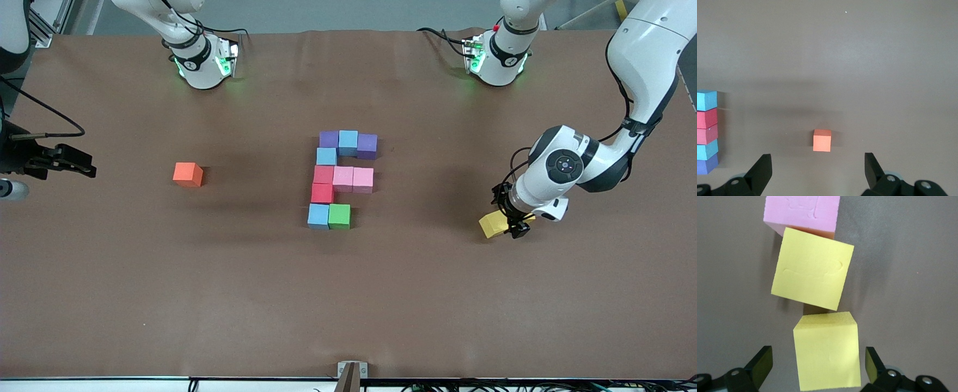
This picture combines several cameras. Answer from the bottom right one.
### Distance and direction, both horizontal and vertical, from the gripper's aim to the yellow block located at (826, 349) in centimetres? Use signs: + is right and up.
[0.9, 1.3]

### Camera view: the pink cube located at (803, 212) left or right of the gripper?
left

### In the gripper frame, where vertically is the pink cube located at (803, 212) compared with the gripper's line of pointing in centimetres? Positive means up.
13.5

